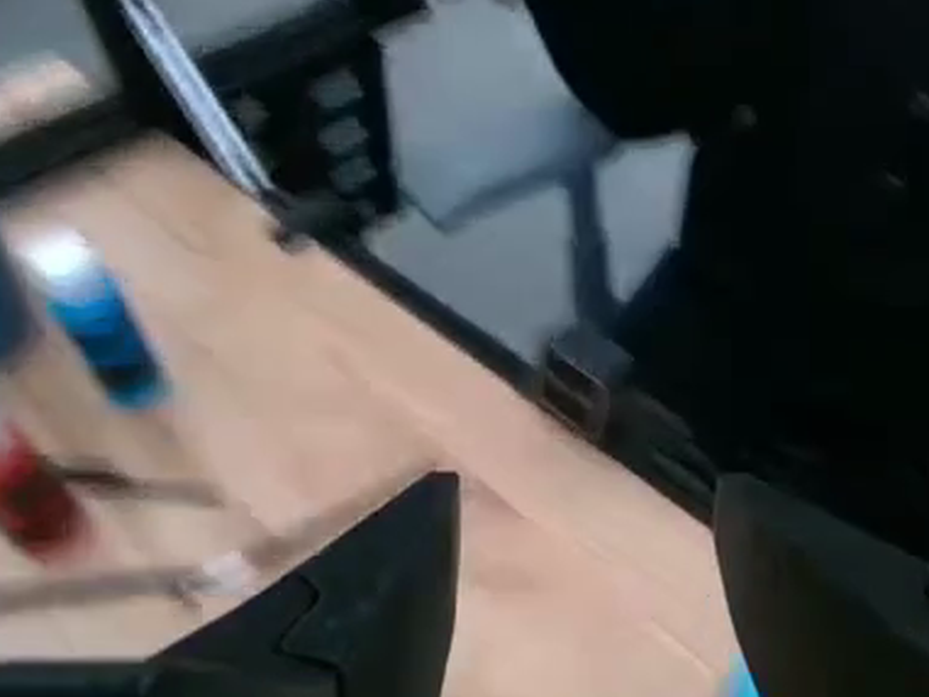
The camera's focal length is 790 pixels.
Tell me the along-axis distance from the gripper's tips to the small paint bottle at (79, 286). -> ~27.6 centimetres
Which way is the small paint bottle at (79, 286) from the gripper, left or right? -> left
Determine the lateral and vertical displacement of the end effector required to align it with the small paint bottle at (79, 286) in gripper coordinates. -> 22.6 centimetres left, 3.3 centimetres down
